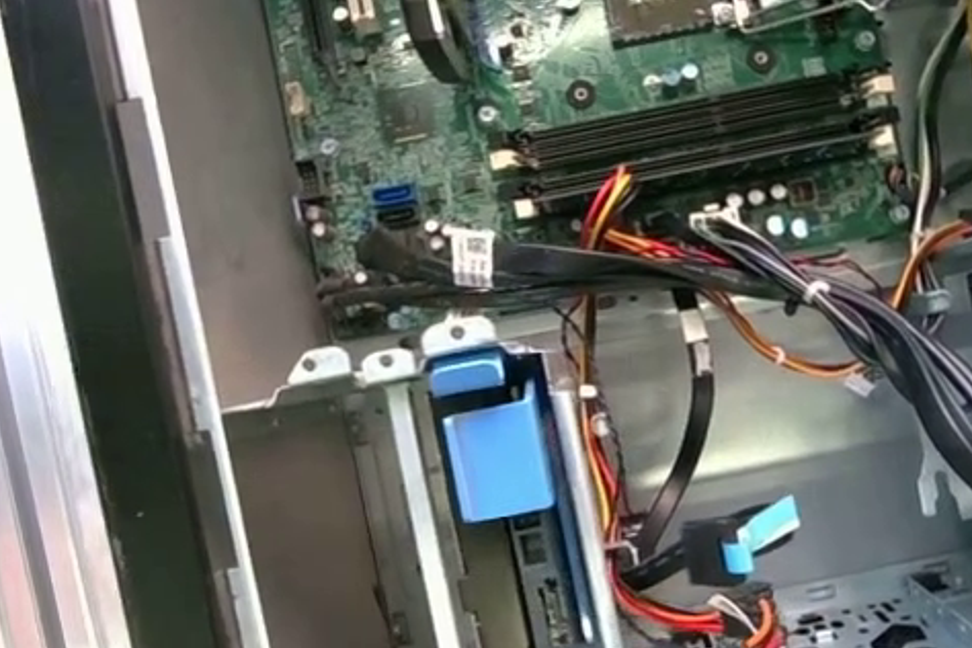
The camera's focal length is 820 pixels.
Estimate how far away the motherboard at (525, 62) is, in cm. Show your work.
Physical span ≈ 24.6 cm
Opposite edges: (280, 74), (882, 47)
Span in pixels = √((882 - 280)² + (74 - 47)²) = 603 px
Depth = focal length · physical span / span in pixels = 820 · 24.6 / 603 = 33.5 cm
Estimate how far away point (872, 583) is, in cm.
34.8
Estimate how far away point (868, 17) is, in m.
0.330
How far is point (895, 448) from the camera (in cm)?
35.1
